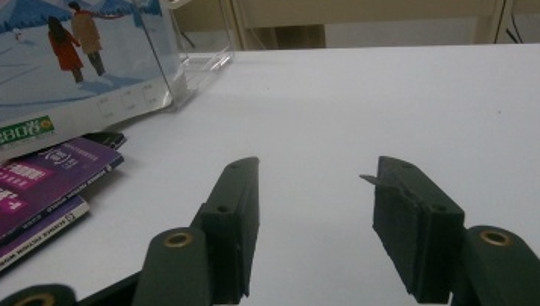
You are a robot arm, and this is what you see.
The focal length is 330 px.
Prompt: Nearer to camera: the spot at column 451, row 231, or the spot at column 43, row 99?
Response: The spot at column 451, row 231

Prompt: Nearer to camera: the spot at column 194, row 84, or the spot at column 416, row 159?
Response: The spot at column 416, row 159

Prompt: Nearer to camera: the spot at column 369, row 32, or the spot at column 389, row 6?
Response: The spot at column 389, row 6

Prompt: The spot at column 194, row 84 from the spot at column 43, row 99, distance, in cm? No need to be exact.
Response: 15 centimetres

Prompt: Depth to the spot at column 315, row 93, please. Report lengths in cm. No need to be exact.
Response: 33 centimetres

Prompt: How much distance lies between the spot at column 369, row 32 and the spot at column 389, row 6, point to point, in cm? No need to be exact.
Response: 75 centimetres

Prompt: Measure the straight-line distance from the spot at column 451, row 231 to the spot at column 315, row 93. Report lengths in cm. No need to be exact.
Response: 28 centimetres

